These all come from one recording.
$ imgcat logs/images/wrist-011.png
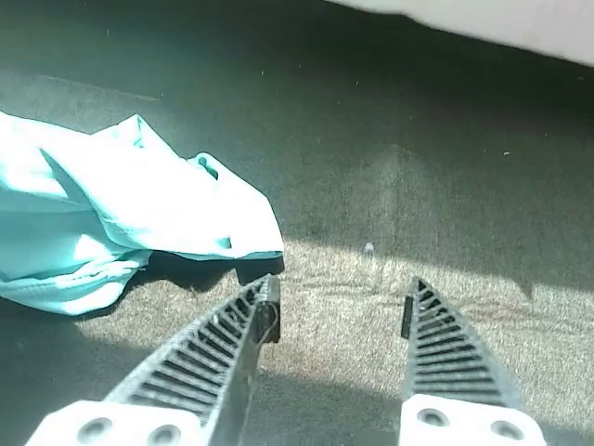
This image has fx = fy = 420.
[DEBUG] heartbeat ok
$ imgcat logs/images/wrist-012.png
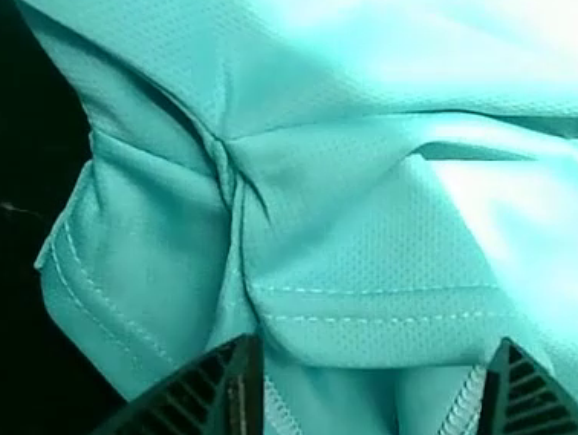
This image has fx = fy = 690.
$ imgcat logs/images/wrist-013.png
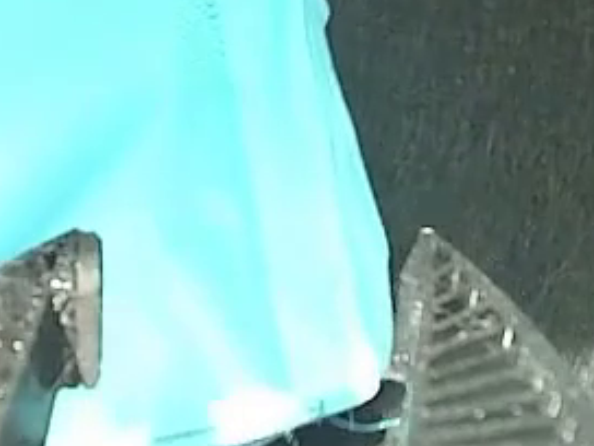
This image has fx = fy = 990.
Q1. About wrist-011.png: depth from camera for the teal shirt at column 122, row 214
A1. ~268 mm

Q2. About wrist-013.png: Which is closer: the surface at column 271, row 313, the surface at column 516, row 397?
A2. the surface at column 516, row 397

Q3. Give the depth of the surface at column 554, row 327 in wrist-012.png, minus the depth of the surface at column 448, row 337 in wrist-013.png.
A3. 30 mm

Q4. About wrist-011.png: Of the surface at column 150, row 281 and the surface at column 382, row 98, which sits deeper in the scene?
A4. the surface at column 382, row 98

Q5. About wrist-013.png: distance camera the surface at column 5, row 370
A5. ~102 mm

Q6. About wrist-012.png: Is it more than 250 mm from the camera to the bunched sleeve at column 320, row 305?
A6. no

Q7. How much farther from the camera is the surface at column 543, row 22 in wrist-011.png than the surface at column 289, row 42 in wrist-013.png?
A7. 218 mm

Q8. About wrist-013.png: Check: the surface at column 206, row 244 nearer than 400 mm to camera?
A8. yes

